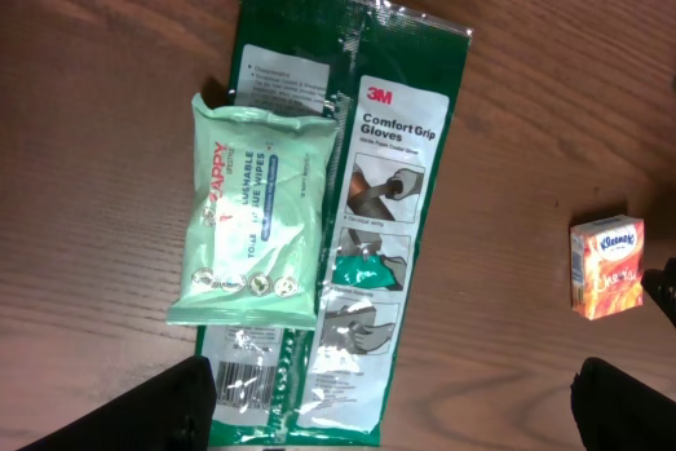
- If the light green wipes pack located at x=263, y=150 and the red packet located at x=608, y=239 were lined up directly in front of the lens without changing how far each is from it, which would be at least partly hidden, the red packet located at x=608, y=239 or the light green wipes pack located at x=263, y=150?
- The red packet.
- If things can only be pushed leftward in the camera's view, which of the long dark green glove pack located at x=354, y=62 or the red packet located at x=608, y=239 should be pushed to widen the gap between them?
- The long dark green glove pack.
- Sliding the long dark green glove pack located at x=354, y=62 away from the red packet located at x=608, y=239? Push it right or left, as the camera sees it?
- Left.
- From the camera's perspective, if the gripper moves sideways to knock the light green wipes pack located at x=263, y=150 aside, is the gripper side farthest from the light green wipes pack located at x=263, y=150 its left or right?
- Right.
